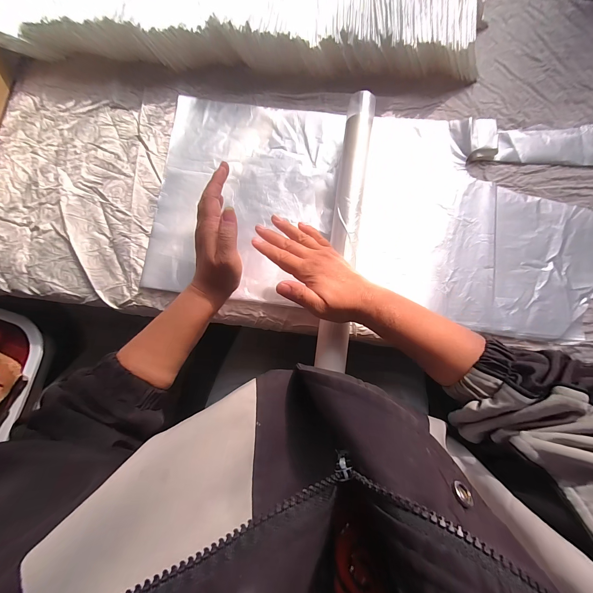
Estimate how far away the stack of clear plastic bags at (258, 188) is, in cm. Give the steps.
Endpoints: (264, 107), (235, 299)
True size ≈ 28.8 cm
Size in the image = √((264 - 235)² + (299 - 107)²) = 194 px
Focal length ≈ 260 px
Distance = focal length · true size / size in the image = 260 · 28.8 / 194 = 38.6 cm
